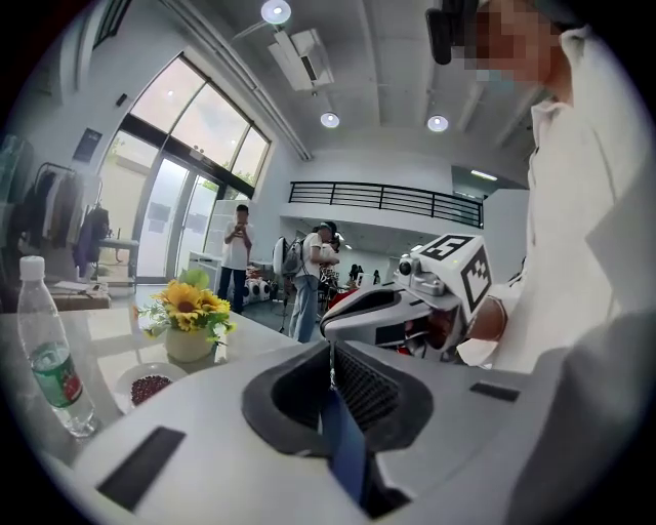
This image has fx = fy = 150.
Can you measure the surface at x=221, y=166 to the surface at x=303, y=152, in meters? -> Approximately 3.07 m.
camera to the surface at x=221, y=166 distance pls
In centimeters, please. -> 282 cm or so.
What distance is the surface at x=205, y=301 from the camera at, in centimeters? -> The camera is 30 cm from the surface at x=205, y=301.
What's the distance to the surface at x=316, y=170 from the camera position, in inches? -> It's roughly 197 in from the lens.
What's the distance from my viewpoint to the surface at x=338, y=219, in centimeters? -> The surface at x=338, y=219 sits about 456 cm away.
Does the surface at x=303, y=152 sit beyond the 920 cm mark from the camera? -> no
